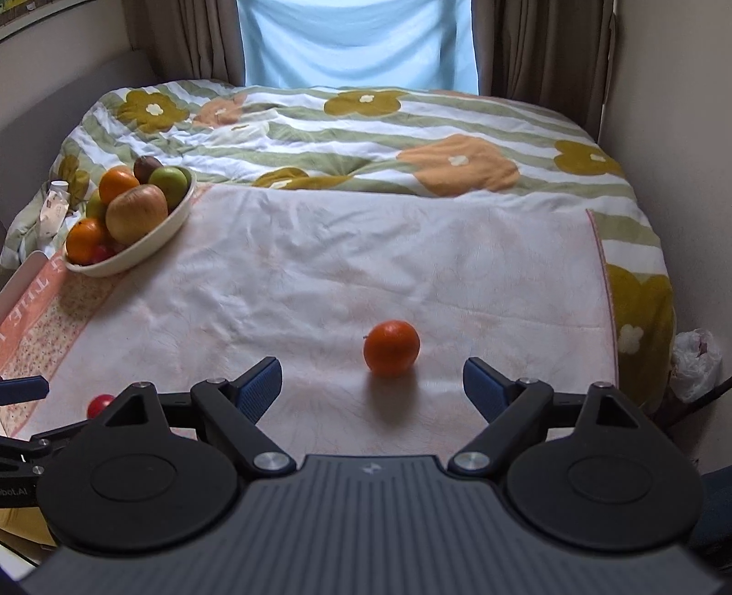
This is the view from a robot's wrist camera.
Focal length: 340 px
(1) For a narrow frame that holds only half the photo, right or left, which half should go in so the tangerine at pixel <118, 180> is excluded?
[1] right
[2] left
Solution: 1
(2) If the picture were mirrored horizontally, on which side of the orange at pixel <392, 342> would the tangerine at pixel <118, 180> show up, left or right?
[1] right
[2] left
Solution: 1
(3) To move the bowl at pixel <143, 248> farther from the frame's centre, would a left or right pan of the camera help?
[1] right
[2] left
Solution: 1
